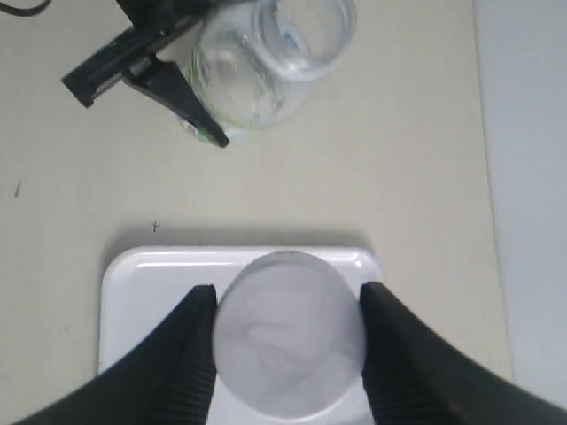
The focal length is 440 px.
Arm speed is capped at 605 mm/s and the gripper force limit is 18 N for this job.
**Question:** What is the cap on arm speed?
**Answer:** The arm speed is capped at 605 mm/s.

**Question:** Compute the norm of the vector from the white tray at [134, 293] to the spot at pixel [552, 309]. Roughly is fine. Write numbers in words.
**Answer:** four hundred eleven millimetres

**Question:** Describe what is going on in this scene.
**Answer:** Two dark gripper fingers at the bottom are on either side of a round, whitish object above a white tray on a pale surface. Near the top, another dark gripper-like device is next to a clear container.

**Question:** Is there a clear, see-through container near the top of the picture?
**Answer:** Yes, there is.

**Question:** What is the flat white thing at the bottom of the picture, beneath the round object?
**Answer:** A white tray with rounded corners

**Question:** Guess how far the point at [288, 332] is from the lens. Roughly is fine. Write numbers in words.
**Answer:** ninety-eight millimetres

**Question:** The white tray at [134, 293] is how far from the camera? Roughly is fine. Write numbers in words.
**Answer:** three hundred sixty-eight millimetres

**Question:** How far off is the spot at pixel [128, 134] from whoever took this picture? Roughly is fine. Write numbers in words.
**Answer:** three hundred seventy-six millimetres

